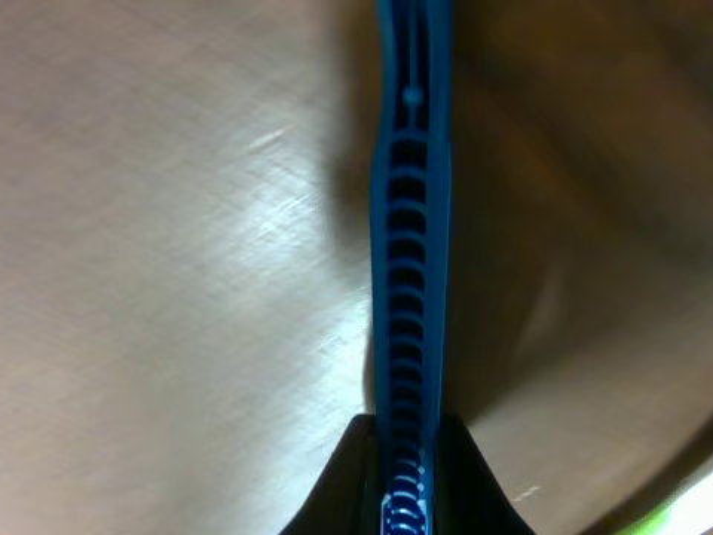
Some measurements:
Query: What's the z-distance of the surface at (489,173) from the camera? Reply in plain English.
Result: Around 7.3 centimeters.
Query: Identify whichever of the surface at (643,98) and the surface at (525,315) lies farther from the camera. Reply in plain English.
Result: Probably the surface at (525,315).
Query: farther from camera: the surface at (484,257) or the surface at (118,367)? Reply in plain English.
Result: Farther: the surface at (118,367)
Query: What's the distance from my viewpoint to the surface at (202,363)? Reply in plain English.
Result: The depth is 10.3 centimeters.
